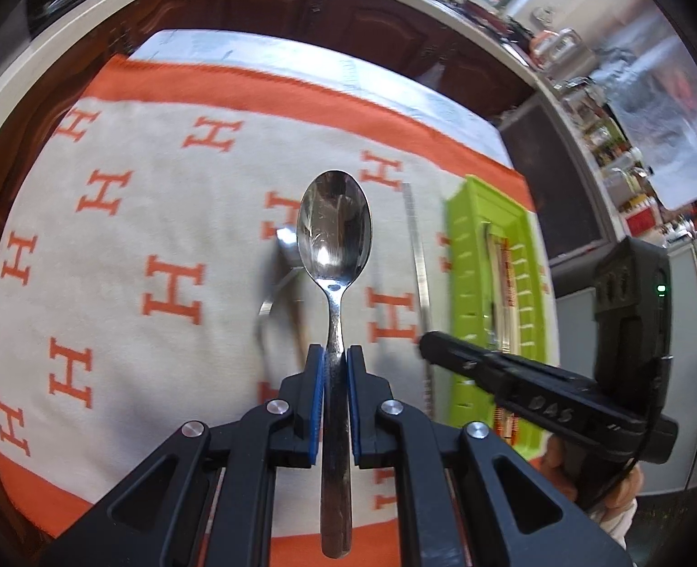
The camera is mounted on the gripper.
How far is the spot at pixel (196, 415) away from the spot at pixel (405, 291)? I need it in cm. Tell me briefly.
Straight-line distance, the spot at pixel (196, 415) to the spot at pixel (405, 291): 19.0 centimeters.
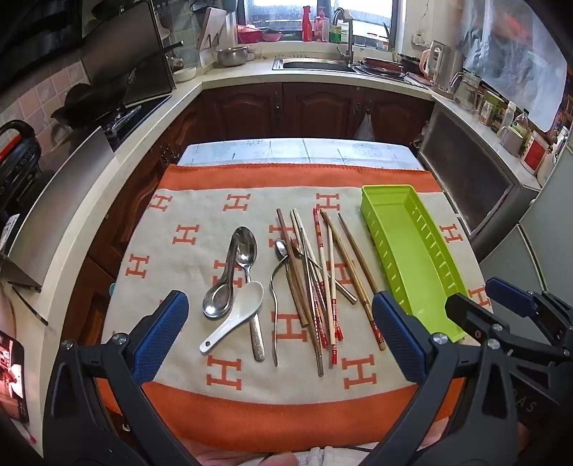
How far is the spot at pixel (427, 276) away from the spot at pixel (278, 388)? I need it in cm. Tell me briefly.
Straight-line distance, the spot at pixel (427, 276) to the spot at pixel (278, 388): 27.9 centimeters.
